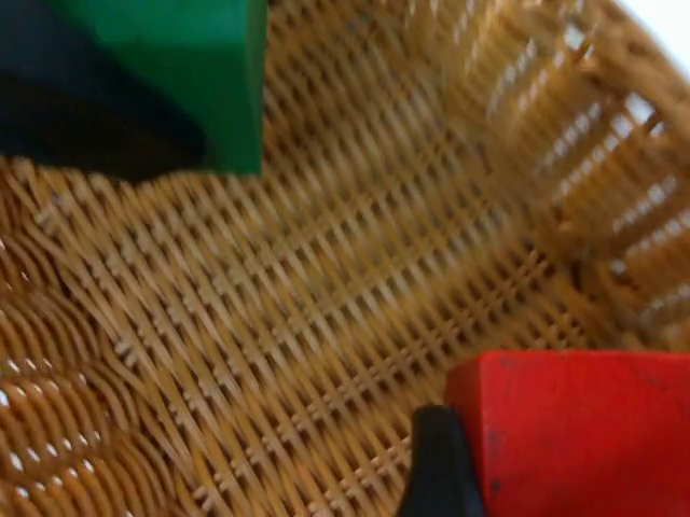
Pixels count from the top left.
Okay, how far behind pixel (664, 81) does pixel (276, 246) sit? 2.0 in
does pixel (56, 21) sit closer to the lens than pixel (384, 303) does yep
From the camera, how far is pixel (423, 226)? 8.1 in
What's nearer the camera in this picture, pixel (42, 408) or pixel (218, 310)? pixel (42, 408)
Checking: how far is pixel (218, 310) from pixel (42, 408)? 2.2 in
